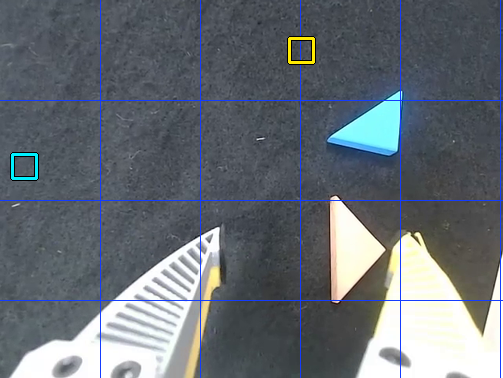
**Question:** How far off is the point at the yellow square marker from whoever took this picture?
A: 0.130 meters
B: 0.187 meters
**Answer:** B: 0.187 meters

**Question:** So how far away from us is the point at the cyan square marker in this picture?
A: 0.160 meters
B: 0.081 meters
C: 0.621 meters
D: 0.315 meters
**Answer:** A: 0.160 meters

